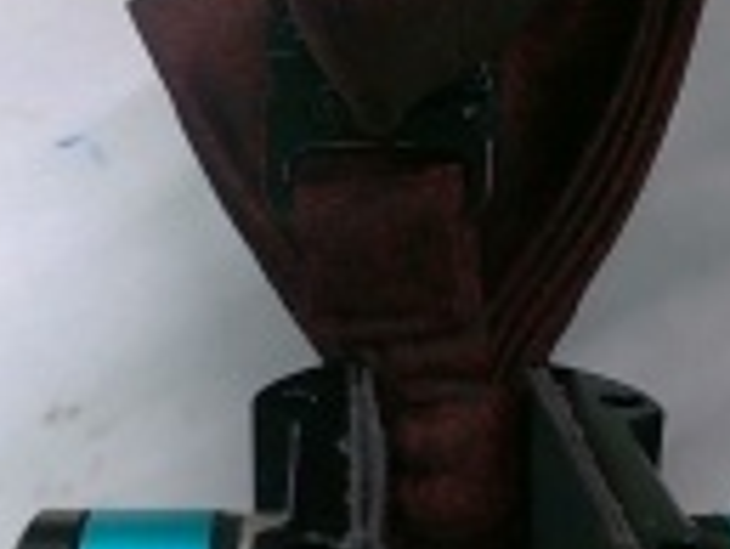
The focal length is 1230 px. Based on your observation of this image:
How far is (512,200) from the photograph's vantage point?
101mm

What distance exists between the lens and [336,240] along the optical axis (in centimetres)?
9.3

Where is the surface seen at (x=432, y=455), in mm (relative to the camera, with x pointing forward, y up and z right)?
(95, -14, 5)

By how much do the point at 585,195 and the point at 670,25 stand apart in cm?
1.5

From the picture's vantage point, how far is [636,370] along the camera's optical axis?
13.6cm

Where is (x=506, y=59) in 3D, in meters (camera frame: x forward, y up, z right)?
(0.101, 0.017, 0.011)

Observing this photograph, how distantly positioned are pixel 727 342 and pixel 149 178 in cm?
7.1

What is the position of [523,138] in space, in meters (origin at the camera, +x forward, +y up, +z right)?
(0.103, 0.011, 0.013)

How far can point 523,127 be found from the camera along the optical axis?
103 millimetres

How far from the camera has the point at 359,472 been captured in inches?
3.37

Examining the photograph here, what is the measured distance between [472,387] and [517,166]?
19mm

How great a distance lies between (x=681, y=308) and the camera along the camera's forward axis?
0.138 meters

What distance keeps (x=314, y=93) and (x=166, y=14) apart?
0.074 feet

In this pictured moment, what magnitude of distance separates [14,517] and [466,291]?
7.2 centimetres

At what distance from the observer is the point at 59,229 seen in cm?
15.3

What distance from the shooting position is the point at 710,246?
140 millimetres

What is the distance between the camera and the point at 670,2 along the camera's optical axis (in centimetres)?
10.2

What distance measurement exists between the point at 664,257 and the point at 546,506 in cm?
5.7
